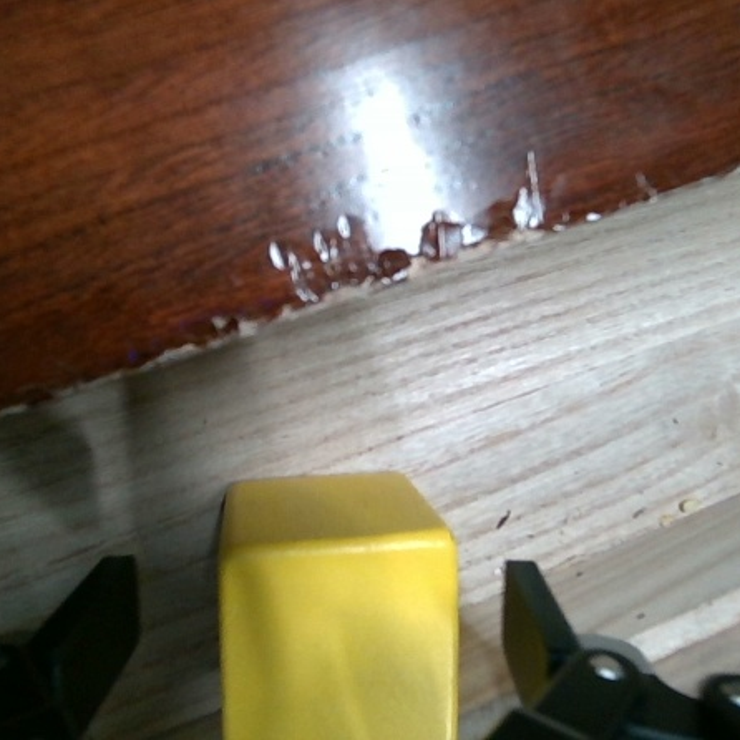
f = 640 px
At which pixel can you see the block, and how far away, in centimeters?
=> (335,618), 13 cm
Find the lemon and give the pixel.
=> The camera can't see the lemon from here.
